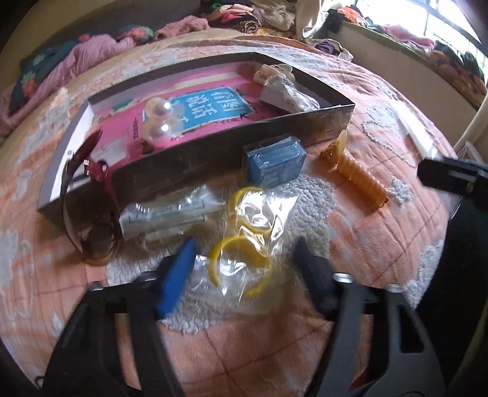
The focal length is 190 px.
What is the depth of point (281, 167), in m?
0.13
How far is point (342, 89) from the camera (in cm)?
25.6
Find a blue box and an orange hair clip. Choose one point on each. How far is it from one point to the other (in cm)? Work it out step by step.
Blue box: pixel (274, 161), depth ≈ 12.2 cm
Orange hair clip: pixel (357, 177), depth ≈ 14.2 cm
Offset in the image plane ≈ 7.8 cm
Depth offset = 14.2 − 12.2 = 2.0 cm
Distance = √(offset in the image plane² + depth offset²) = √(7.8² + 2.0²) = 8.1 cm
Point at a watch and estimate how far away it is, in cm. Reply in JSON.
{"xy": [97, 226], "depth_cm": 11.0}
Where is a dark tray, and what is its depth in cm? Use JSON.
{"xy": [195, 152], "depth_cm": 11.6}
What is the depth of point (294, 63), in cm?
35.1
